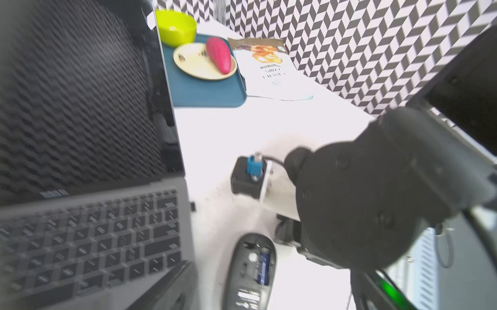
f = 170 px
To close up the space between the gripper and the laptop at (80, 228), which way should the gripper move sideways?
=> Left
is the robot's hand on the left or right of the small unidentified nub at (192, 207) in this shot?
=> Right
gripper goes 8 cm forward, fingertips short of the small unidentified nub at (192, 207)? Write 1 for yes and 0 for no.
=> 1
